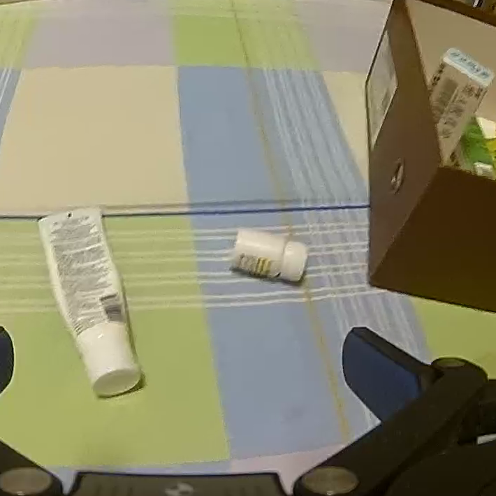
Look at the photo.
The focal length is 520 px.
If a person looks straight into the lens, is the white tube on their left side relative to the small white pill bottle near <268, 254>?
no

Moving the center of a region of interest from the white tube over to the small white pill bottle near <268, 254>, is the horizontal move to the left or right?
right

